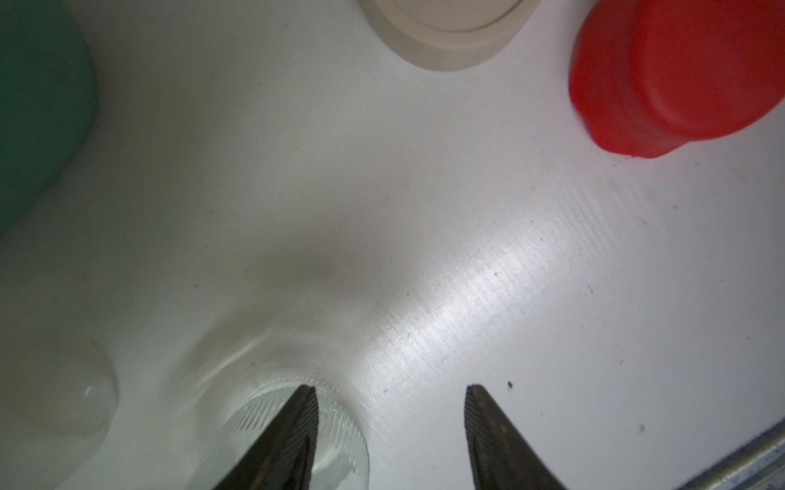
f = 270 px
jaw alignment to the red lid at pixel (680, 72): 10 centimeters to the right, 10 centimeters up
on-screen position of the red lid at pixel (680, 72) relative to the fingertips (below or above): above
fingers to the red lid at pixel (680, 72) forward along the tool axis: 5 centimeters
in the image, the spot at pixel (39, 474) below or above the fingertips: below
